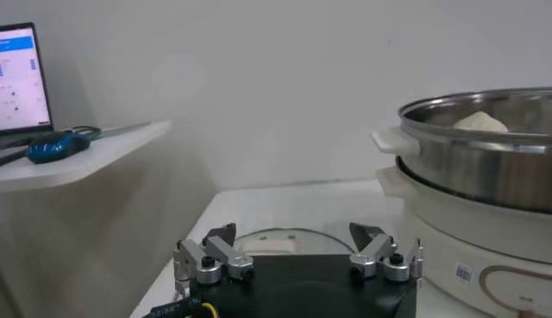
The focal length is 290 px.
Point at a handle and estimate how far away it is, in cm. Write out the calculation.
Location: (395, 143)
Endpoints: (375, 142), (417, 140)
Size in the image = sqrt((417 - 375)^2 + (142 - 140)^2) = 42 px
Real size: about 5.1 cm
Depth = focal length * real size / size in the image = 290 * 5.1 / 42 = 35.2 cm
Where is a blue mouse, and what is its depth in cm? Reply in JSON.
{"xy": [58, 145], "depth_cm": 41.0}
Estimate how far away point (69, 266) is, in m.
0.943
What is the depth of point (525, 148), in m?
0.246
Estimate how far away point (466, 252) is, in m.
0.313
